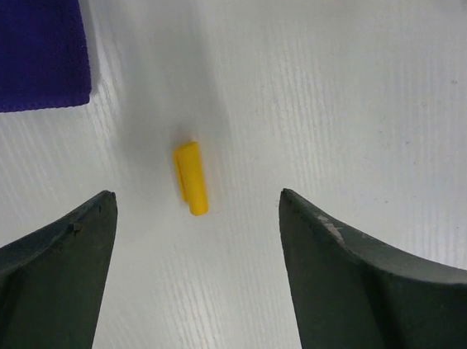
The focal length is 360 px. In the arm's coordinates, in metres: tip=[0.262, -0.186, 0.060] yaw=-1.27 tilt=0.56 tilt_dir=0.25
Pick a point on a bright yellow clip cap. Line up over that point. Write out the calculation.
Bright yellow clip cap: pixel (186, 155)
Where the gripper would land: (194, 160)
Error right in the picture ≈ -0.004 m
Error up in the picture ≈ 0.002 m
Picture right, in the arm's axes = (cos(yaw), sin(yaw)) = (cos(-1.27), sin(-1.27)) = (0.296, -0.955)
Picture up, in the arm's axes = (-sin(yaw), cos(yaw)) = (0.955, 0.296)
Move = error right * picture right + error up * picture up = -0.004 * (0.296, -0.955) + 0.002 * (0.955, 0.296) = (0.001, 0.004) m
Goal = tip + move = (0.262, -0.186) + (0.001, 0.004) = (0.263, -0.182) m
Distance to move = sqrt(0.001^2 + 0.004^2) = 0.004 m
Lined up before moving (within 0.02 m)? 0.004 < 0.02, so yes
